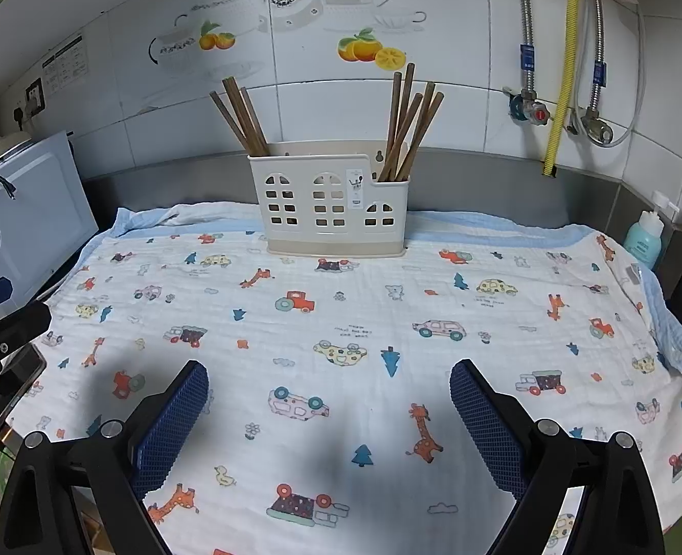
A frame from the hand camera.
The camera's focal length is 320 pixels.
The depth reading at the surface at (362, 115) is 0.441 m.
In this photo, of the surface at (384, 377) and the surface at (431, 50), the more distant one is the surface at (431, 50).
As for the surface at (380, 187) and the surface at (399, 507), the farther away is the surface at (380, 187).
